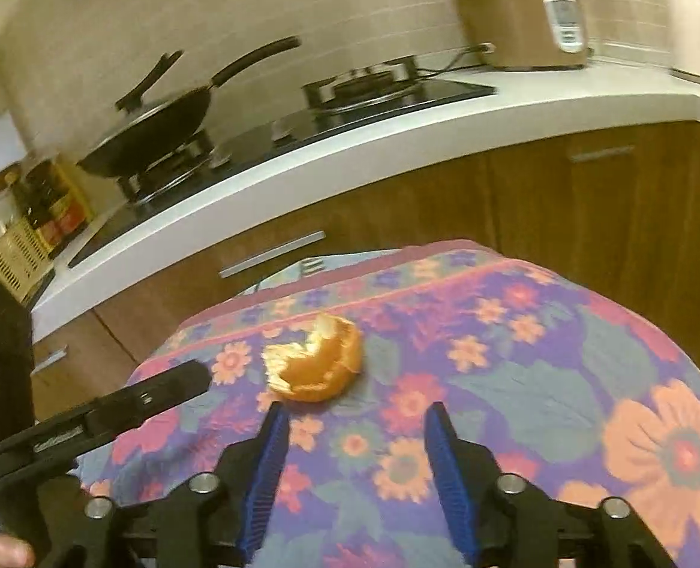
whether the spot at pixel column 462, row 561 is farther from the viewer than the spot at pixel column 129, row 480
Answer yes or no.
=> No
Tell me the distance from the viewpoint to the spot at pixel column 89, row 420. [cm]
=> 12.1
How far away does the spot at pixel column 135, row 479 sit from the point where this was shot in cm?
=> 26.4
Depth to the spot at pixel column 319, row 398, please. [cm]
=> 25.7
How much further away from here is the spot at pixel column 645, row 219 than the spot at pixel column 460, row 166 in cm?
=> 7.4
How much is the distance from the spot at pixel column 645, row 219 to the spot at pixel column 319, row 398 in cm?
=> 64.8
